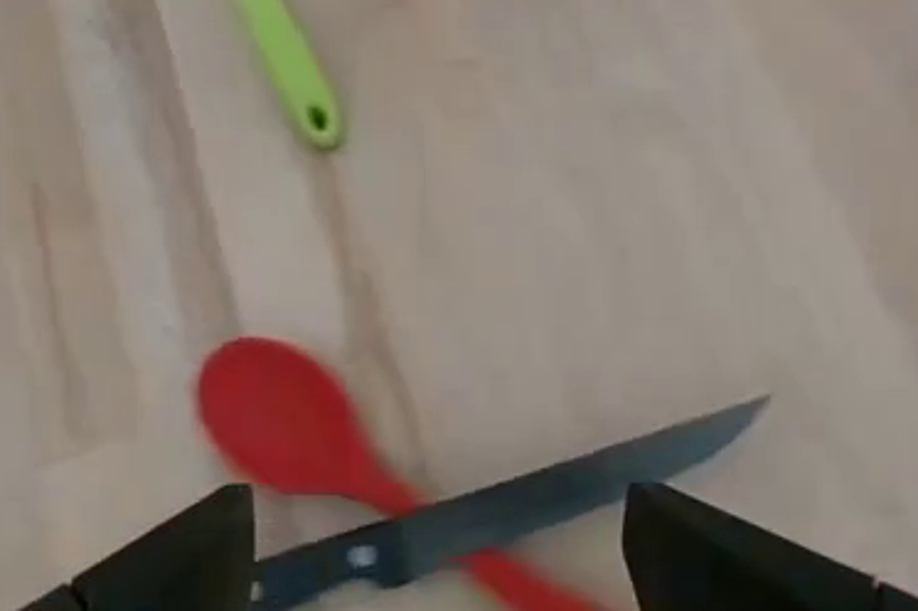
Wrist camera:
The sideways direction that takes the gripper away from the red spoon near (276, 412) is right.
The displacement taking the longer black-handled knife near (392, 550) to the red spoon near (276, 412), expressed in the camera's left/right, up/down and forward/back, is 37 mm to the left, 39 mm up and 25 mm forward.
